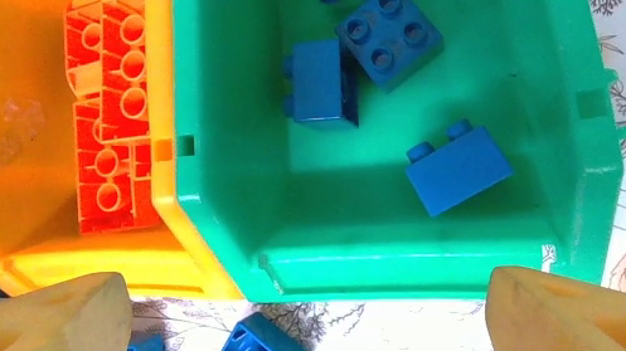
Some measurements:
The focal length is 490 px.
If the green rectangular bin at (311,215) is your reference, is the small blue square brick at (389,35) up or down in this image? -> up
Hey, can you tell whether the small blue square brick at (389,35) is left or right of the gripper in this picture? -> right
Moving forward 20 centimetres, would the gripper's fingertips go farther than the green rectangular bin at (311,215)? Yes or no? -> Yes
